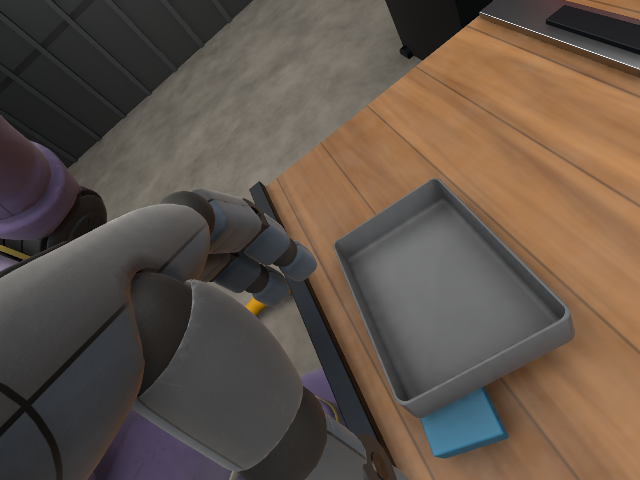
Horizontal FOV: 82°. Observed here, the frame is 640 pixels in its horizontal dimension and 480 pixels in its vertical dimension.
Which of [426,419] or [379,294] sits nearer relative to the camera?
[426,419]

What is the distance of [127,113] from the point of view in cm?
413.5

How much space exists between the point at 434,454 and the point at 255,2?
442.3cm

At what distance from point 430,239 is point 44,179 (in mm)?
399

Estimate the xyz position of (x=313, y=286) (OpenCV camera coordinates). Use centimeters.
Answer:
(-0.9, 6.3, 50.1)

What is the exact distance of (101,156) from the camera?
12.765ft

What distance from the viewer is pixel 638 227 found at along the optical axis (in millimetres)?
342

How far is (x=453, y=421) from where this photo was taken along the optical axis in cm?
31.0

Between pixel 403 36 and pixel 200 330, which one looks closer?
pixel 200 330

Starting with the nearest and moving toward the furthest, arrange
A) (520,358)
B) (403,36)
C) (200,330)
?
(200,330), (520,358), (403,36)

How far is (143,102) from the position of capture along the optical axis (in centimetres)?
406.0

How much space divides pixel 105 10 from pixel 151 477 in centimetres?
431.4

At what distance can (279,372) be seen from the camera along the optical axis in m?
0.078

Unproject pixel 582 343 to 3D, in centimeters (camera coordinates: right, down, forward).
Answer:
(22.7, 8.9, 32.0)

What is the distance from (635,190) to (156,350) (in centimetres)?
44.9

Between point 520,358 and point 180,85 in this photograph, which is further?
point 180,85

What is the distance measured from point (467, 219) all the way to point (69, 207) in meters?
0.420

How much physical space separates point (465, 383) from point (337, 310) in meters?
0.195

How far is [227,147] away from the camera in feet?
8.555

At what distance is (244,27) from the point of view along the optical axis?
3.604 m

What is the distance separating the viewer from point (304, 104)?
237.0 cm

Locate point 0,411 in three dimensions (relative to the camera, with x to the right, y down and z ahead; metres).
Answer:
(-0.036, 0.019, 0.042)

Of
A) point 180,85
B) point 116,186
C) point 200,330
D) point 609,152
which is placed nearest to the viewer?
point 200,330
